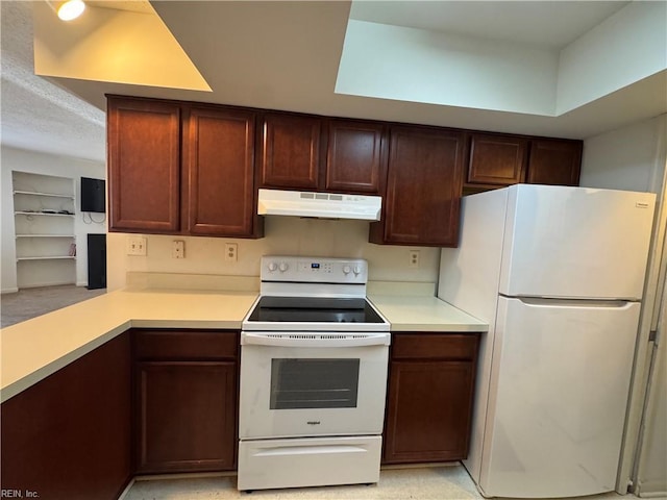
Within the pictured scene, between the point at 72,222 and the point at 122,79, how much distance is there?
5545mm

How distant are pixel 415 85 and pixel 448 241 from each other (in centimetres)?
93

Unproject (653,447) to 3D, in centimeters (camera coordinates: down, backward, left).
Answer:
(104, -159, -169)

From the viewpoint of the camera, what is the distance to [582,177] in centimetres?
199

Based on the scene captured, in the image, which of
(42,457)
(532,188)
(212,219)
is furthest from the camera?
(212,219)

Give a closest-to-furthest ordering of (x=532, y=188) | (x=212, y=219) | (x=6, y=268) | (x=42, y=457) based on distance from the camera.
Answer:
(x=42, y=457) → (x=532, y=188) → (x=212, y=219) → (x=6, y=268)

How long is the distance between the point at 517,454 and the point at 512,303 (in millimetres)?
785

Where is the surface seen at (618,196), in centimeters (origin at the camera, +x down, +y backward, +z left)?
(-25, -142, -134)

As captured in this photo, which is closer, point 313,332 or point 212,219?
point 313,332

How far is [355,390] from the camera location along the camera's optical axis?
61.0 inches

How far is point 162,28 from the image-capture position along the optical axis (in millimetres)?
1454

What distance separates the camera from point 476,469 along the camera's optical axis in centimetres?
162

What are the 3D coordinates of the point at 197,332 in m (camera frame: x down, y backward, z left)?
(0.40, -1.47, 0.66)

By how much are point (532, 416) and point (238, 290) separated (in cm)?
184

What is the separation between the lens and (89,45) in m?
1.40

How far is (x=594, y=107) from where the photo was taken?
1.50 metres

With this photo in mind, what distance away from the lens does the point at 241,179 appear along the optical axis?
1751mm

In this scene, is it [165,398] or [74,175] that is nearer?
[165,398]

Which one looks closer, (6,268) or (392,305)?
(392,305)

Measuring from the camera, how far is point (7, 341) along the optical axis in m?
1.09

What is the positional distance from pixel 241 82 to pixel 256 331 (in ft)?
3.89

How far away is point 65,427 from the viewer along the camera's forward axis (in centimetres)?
106

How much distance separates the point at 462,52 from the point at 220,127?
53.1 inches
